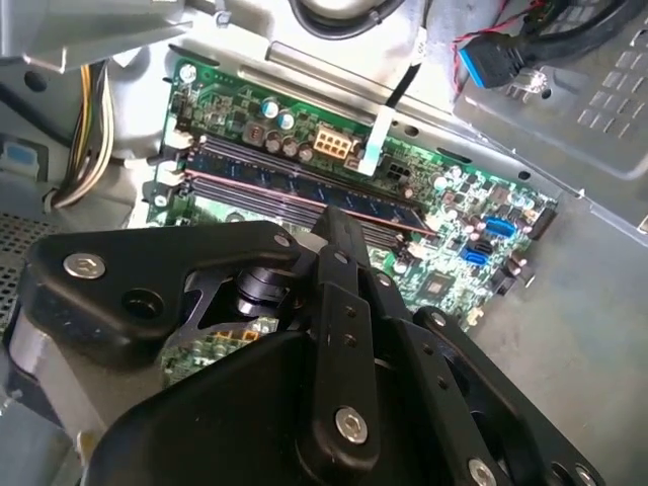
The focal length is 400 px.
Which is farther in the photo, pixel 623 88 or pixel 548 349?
pixel 548 349

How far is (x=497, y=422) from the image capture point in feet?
0.300

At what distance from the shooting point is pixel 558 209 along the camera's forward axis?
26.2 centimetres

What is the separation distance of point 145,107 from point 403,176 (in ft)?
0.476

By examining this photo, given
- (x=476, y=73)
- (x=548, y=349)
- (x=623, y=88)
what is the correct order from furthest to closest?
(x=548, y=349), (x=476, y=73), (x=623, y=88)

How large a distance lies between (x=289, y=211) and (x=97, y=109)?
0.111 meters

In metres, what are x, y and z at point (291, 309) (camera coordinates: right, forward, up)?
(-0.009, 0.109, -0.018)

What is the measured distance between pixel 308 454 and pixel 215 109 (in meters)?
0.187

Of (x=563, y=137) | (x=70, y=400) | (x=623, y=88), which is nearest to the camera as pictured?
(x=70, y=400)

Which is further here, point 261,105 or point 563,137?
point 261,105

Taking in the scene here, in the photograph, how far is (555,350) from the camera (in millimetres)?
241

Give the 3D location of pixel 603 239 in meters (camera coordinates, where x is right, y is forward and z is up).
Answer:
(0.163, 0.230, 0.002)

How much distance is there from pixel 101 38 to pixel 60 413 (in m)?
0.078

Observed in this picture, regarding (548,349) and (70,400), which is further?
(548,349)

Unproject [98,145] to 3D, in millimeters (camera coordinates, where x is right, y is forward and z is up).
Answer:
(-119, 210, 51)

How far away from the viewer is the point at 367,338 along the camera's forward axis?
0.085m

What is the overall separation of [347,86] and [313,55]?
0.98 inches

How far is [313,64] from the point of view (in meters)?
0.214

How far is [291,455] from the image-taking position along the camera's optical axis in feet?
0.202

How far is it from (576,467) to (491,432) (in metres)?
0.017

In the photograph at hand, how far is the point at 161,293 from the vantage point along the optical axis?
7.3 cm

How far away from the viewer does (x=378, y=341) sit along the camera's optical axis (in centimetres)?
10.0

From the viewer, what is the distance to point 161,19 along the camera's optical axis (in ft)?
0.485
